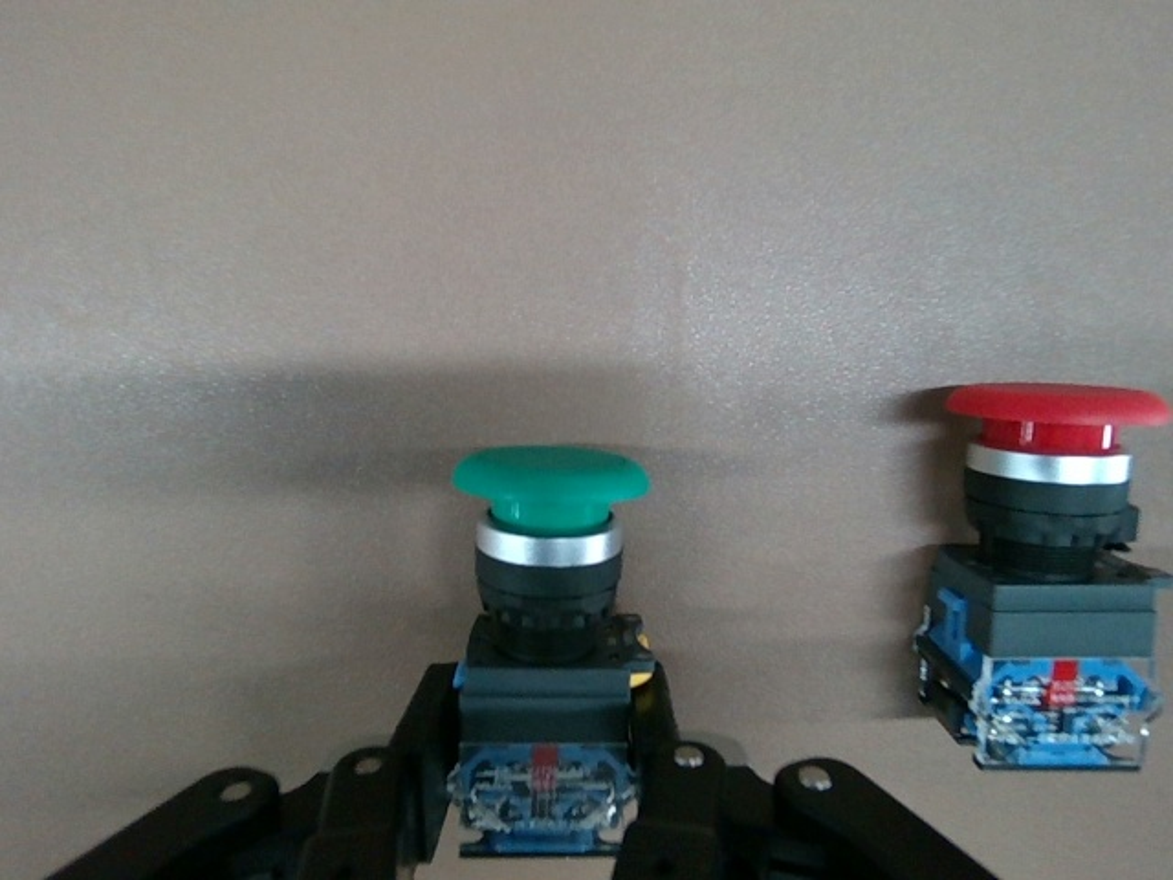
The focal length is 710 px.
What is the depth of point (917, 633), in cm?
16.5
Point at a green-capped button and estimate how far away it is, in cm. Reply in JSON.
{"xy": [543, 490], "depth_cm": 12.7}
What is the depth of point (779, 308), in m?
0.161
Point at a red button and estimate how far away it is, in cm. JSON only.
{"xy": [1029, 417], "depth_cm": 13.8}
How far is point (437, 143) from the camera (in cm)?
15.8
